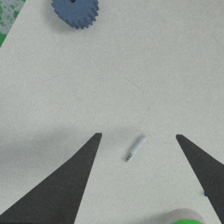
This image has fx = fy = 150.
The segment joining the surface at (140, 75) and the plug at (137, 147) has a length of 8.1 centimetres.
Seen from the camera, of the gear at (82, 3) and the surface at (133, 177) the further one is the surface at (133, 177).
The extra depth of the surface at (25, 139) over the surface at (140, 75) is 3.5 centimetres.
